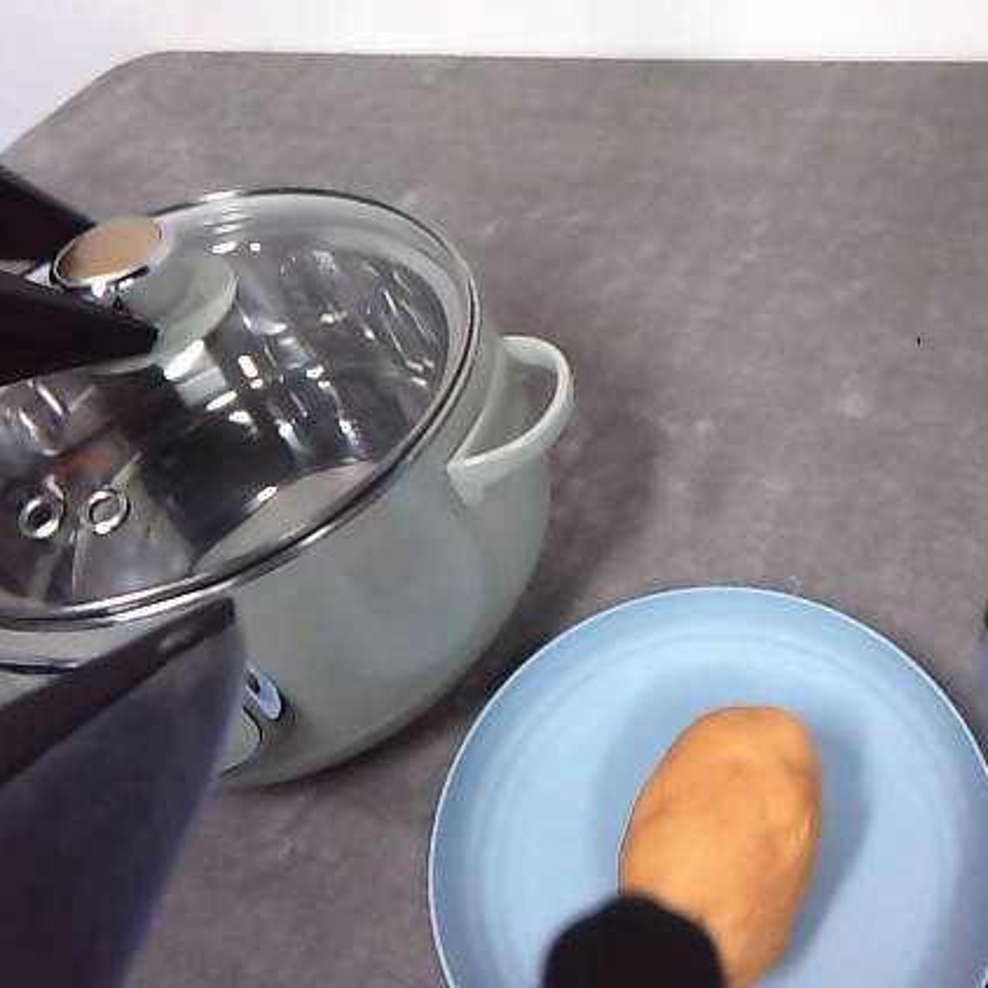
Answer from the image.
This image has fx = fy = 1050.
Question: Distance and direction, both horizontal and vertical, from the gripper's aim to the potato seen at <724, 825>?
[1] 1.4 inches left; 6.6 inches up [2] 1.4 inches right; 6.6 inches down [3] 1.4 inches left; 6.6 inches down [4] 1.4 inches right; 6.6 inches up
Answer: [2]

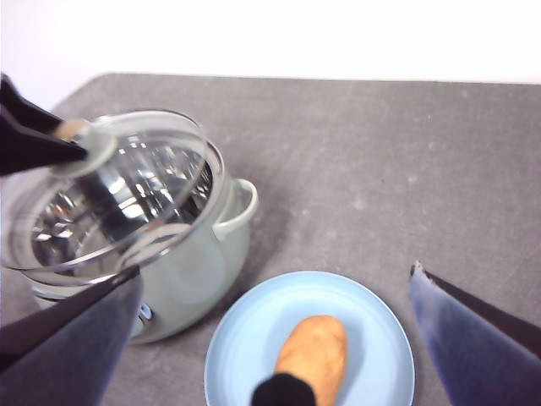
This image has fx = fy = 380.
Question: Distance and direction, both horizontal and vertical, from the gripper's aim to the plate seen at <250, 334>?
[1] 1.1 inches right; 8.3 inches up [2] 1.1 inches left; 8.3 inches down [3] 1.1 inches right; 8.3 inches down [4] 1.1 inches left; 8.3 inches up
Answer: [2]

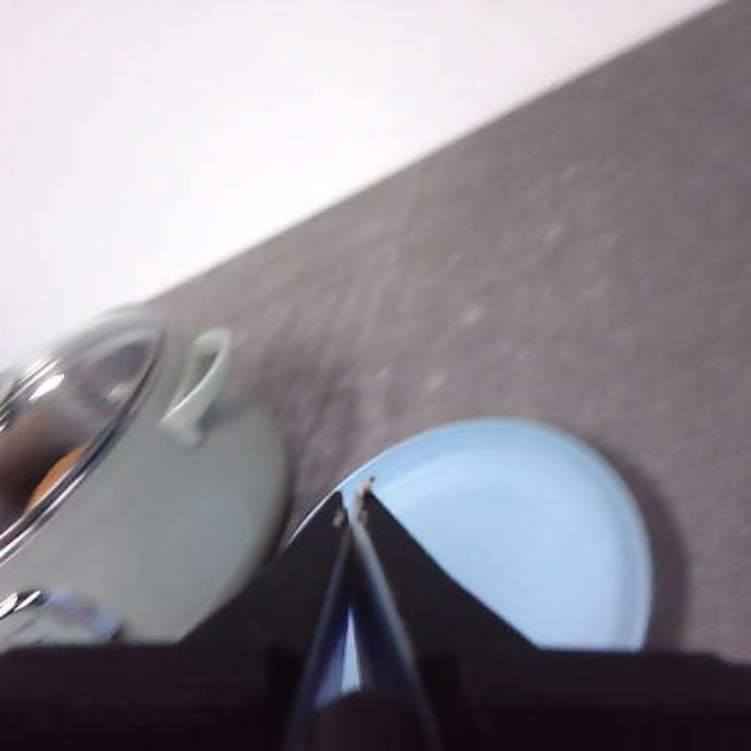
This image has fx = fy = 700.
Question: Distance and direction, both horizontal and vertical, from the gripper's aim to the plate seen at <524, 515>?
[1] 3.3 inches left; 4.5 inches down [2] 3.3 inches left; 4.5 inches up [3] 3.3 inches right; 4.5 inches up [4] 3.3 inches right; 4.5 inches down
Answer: [4]

